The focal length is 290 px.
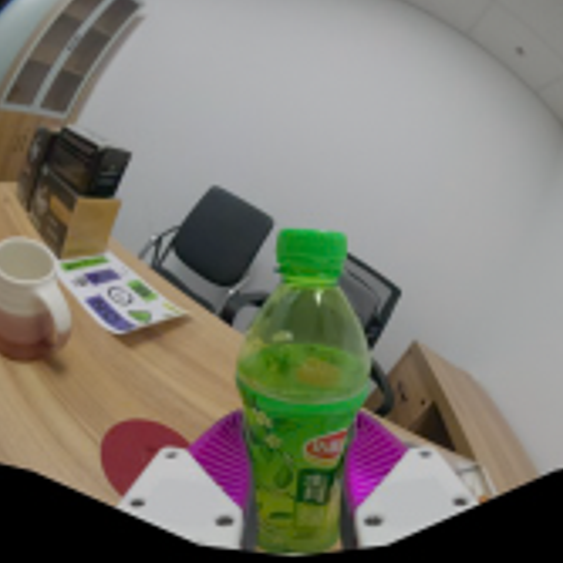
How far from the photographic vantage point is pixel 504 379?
0.947 m

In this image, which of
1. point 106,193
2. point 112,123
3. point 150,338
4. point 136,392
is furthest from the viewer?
point 112,123

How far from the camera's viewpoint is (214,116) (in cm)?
150.4

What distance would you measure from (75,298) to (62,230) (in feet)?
0.341

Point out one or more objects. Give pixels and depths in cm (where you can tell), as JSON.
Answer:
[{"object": "colourful booklet", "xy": [116, 298], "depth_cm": 34.2}, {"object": "green plastic bottle", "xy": [301, 386], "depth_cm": 8.9}, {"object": "pale cup", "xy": [28, 298]}, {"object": "wooden table", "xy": [18, 402]}]

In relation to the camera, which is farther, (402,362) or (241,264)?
(241,264)

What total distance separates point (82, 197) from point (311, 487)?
0.394 meters

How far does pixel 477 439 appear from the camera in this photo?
20.27 inches

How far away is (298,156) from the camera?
1.464m

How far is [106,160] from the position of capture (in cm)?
30.4

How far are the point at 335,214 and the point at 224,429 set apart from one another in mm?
1461

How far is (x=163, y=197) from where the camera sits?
5.385 ft

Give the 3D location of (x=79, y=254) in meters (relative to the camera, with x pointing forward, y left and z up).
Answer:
(0.358, 0.300, 0.041)

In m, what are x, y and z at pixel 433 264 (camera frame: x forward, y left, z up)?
(1.415, -0.801, 0.094)

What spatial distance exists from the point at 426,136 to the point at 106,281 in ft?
5.237

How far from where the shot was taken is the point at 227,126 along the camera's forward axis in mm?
1501

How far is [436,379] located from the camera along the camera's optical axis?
2.621ft

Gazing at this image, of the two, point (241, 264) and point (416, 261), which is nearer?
point (241, 264)
